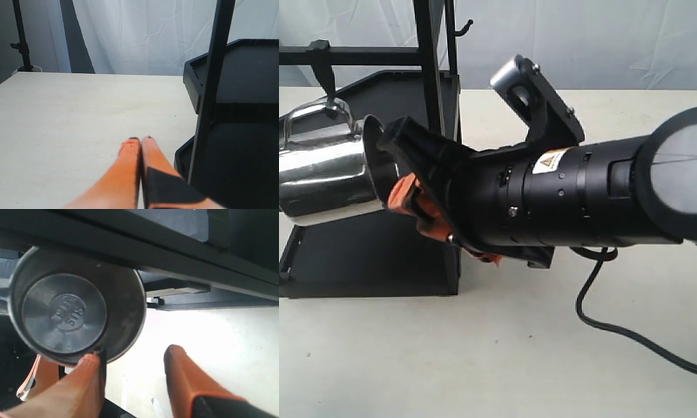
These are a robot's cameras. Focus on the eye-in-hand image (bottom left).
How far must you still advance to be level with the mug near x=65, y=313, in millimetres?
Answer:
The mug near x=65, y=313 is 32 millimetres ahead.
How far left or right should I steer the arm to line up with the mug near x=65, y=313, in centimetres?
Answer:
Approximately 4.8 centimetres to the left.
